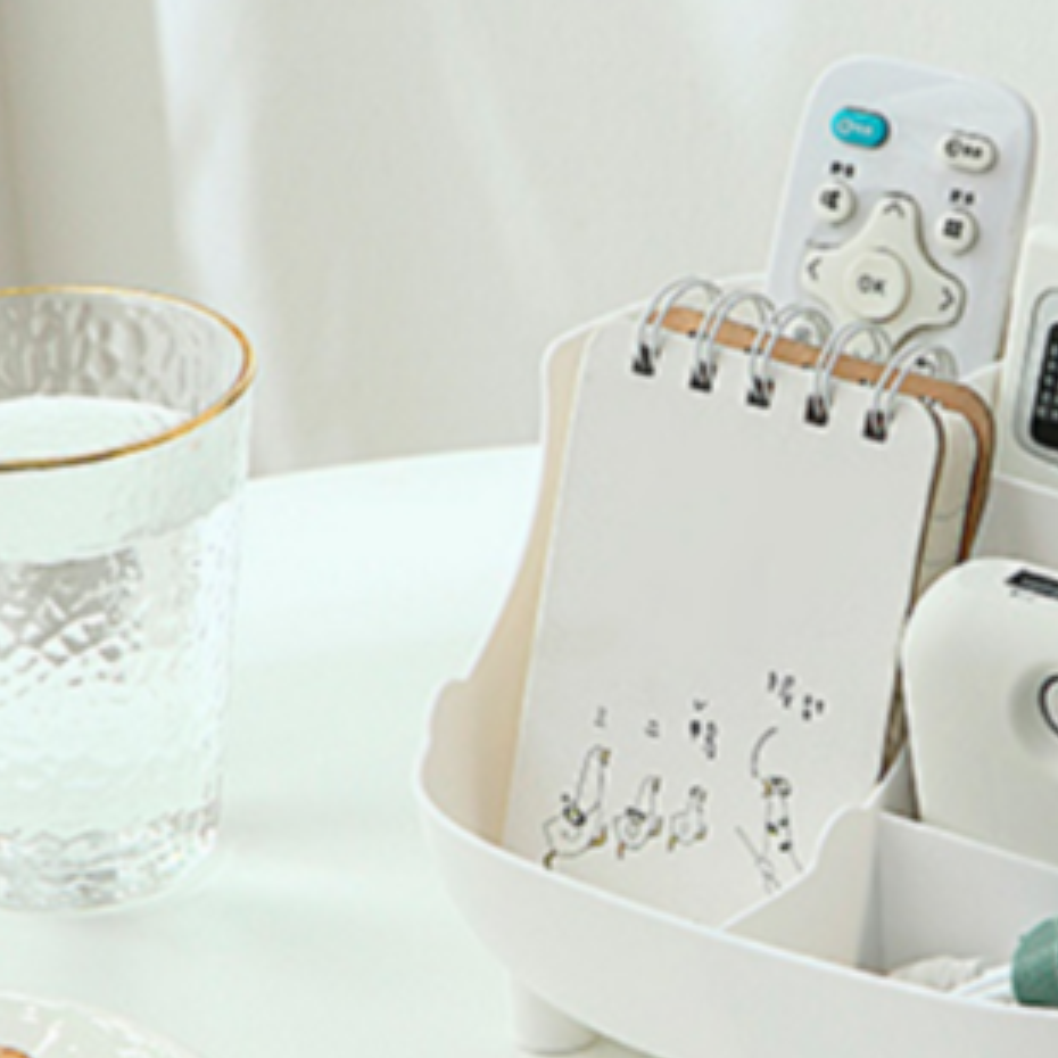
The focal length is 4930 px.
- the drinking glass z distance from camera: 0.993 m
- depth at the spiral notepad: 0.950 m
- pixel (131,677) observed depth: 1.010 m
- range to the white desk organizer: 0.920 m
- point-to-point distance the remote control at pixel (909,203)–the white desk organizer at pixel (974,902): 0.149 m
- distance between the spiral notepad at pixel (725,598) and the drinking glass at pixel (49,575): 0.145 m
